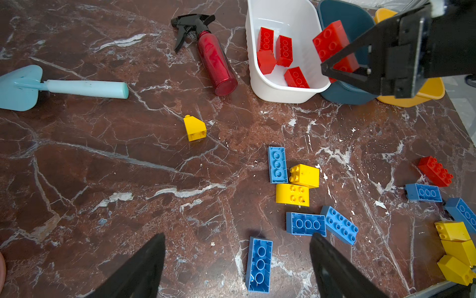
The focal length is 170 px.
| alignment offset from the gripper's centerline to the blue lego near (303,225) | right 11.4cm, down 14.6cm |
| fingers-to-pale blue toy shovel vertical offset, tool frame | up 4.6cm |
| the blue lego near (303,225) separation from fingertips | 22.9cm |
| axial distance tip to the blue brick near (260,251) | 10.3cm |
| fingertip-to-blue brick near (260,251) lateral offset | right 3.8cm |
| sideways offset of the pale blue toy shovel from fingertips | left 22.0cm |
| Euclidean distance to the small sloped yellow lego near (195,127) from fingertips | 21.2cm |
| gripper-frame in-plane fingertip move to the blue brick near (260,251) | right 3.8cm, down 16.3cm |
